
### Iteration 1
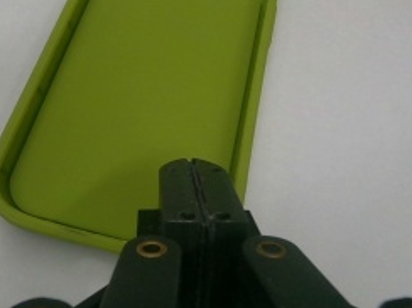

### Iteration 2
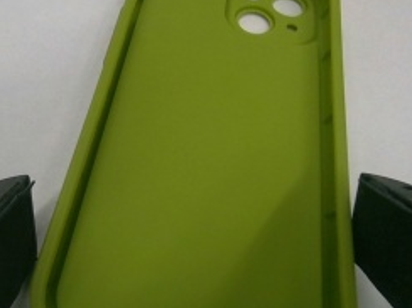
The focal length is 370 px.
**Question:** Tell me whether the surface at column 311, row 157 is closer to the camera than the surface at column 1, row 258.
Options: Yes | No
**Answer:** No

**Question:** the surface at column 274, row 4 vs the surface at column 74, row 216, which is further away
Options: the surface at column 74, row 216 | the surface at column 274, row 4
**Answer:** the surface at column 274, row 4

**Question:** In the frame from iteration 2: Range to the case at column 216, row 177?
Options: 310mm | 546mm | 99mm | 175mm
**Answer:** 99mm

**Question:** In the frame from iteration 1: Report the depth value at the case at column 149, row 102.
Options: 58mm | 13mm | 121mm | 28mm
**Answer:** 121mm

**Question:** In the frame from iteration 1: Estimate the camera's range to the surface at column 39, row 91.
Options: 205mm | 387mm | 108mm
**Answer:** 108mm

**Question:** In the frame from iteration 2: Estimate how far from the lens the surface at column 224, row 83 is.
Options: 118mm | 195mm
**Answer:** 118mm

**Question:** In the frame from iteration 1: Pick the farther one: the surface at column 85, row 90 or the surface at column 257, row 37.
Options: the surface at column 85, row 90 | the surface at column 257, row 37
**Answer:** the surface at column 257, row 37

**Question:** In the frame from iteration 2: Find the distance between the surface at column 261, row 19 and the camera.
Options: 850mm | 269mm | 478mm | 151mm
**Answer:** 151mm

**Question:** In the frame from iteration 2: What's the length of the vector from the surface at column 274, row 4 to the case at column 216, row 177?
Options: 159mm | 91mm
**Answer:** 91mm

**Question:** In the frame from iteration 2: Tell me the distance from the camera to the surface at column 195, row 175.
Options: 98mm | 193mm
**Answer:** 98mm

